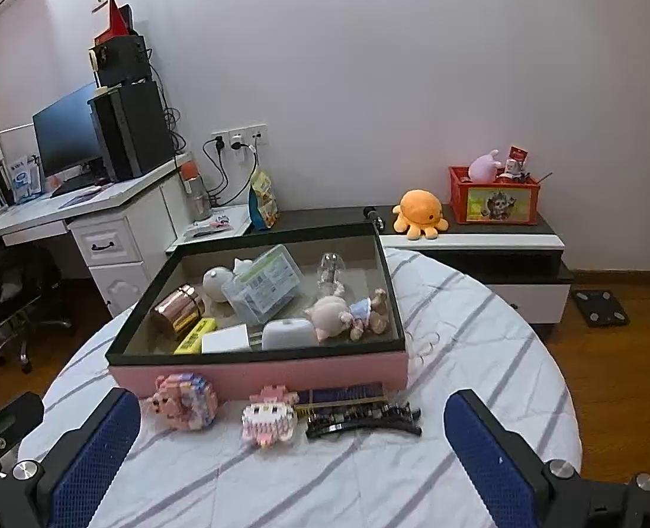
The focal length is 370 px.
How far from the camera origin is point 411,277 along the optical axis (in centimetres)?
44.4

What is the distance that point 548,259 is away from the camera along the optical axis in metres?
1.138

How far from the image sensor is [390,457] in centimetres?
24.2

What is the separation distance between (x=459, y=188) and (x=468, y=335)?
38.59 inches

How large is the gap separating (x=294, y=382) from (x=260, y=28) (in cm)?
138.4

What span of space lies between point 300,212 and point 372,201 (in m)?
0.305

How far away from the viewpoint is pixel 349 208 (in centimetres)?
150.6

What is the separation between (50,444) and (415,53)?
4.856ft

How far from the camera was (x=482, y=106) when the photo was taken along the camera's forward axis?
4.057ft

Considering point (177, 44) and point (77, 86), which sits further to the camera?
point (77, 86)

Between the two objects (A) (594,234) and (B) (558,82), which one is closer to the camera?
(B) (558,82)

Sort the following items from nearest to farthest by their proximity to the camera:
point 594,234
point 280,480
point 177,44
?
1. point 280,480
2. point 177,44
3. point 594,234

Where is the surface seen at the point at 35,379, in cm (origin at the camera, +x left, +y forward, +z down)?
(140.9, 130.4, 54.8)

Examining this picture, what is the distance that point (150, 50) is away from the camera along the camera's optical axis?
1.251 metres

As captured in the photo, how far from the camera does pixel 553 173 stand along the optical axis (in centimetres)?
129.8

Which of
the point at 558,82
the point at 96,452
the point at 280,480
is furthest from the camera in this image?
the point at 558,82

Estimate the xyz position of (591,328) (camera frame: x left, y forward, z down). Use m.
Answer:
(-1.143, 1.235, 0.243)

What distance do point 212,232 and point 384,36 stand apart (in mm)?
1004

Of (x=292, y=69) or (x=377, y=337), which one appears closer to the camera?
(x=377, y=337)

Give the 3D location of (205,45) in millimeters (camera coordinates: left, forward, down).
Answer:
(461, 1248, -910)

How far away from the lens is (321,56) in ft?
4.061

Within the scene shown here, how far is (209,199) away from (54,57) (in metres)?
1.231

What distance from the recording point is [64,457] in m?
0.060
